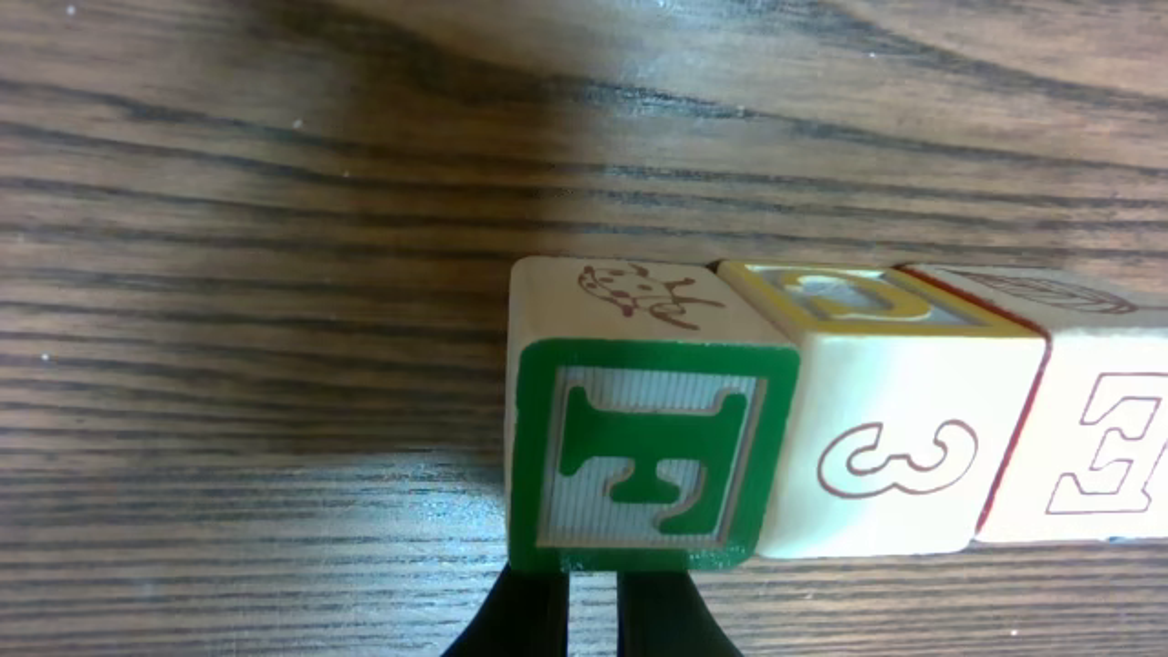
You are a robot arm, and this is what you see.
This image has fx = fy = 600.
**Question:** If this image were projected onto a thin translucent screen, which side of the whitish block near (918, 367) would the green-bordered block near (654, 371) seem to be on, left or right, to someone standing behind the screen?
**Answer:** Right.

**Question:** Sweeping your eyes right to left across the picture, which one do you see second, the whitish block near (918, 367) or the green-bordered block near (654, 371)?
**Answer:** The green-bordered block.

